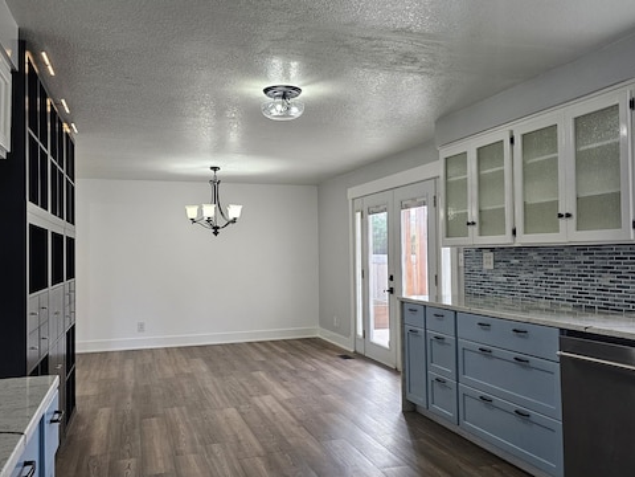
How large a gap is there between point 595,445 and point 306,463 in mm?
1558

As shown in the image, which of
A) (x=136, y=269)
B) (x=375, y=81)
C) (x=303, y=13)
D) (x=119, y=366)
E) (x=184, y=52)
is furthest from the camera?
(x=136, y=269)

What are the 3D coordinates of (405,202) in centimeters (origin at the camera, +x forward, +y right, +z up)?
(549, 88, 36)

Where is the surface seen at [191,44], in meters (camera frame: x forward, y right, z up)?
(2.64, -0.60, 0.93)

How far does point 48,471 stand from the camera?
1.63 meters

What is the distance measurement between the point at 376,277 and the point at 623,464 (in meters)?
3.93

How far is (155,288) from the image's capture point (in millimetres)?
7158

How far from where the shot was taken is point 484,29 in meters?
2.52

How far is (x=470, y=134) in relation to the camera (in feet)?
12.5

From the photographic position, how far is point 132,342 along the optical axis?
7.05 m

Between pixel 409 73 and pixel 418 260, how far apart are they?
2.45 metres

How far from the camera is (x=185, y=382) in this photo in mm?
5235

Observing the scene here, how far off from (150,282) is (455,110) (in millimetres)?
4733

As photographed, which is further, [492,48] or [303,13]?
[492,48]

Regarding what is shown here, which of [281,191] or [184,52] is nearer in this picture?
[184,52]

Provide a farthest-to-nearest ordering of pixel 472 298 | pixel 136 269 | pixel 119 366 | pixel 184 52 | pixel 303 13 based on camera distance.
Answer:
1. pixel 136 269
2. pixel 119 366
3. pixel 472 298
4. pixel 184 52
5. pixel 303 13

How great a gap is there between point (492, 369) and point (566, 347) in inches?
23.8

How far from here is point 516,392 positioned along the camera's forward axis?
9.57 feet

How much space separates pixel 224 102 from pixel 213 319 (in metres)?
4.35

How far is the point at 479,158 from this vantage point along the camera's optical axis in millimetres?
3677

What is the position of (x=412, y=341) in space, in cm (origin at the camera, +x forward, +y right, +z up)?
(398, 69, -74)

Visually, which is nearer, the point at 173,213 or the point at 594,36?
the point at 594,36

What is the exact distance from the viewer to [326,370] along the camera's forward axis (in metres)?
5.66
